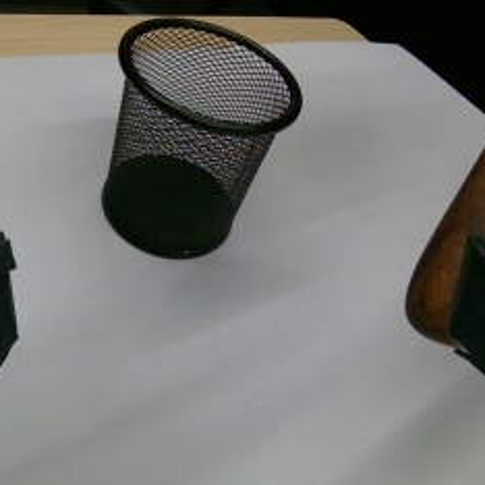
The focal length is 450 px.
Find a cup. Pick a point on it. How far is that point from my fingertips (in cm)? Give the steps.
Where the fingertips would meet: at (241, 279), depth ≈ 11.4 cm
Cup: at (210, 100), depth ≈ 25.9 cm
Ahead = object depth − fingertip depth = 25.9 − 11.4 = 14.5 cm
Right of the fingertips ≈ -0.5 cm
Down from the fingertips ≈ -9.3 cm
Distance = √(ahead² + right² + down²) = √(14.5² + (-0.5)² + (-9.3)²) = 17.2 cm
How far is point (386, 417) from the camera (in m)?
0.239
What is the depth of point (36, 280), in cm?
22.9
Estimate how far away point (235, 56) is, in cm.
24.5
